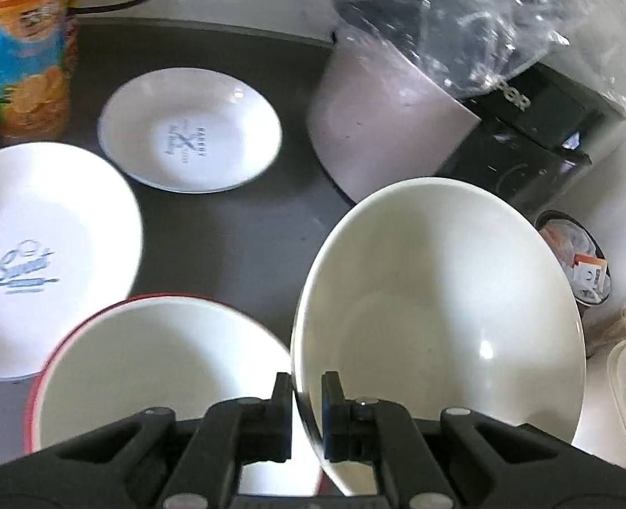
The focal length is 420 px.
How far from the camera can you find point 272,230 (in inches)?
14.85

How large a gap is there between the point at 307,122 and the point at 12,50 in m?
0.319

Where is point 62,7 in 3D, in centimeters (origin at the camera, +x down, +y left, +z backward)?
(-20.1, 19.7, -24.6)

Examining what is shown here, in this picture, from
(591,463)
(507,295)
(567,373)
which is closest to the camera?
(591,463)

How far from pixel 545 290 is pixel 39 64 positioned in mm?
380

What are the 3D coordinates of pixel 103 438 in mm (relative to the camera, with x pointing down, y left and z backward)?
(38, 44, -74)

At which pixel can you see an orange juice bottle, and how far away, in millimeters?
(20, 30), 221 millimeters

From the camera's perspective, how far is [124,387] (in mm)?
234

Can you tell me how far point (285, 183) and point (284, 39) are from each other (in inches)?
8.30

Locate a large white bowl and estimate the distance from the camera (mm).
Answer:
(442, 300), 197 mm

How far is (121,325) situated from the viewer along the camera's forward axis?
8.50 inches

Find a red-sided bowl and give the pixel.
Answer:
[161, 357]

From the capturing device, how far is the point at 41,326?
0.260 m

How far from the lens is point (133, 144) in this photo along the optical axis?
0.361m

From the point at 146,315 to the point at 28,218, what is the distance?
0.566 feet

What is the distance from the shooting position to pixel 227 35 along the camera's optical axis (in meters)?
0.446

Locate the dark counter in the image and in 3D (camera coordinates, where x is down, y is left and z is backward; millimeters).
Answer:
(211, 221), at (-29, 88, -361)

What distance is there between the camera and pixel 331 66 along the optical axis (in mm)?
372

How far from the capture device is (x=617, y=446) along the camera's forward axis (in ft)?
1.434

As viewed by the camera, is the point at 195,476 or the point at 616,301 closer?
the point at 195,476
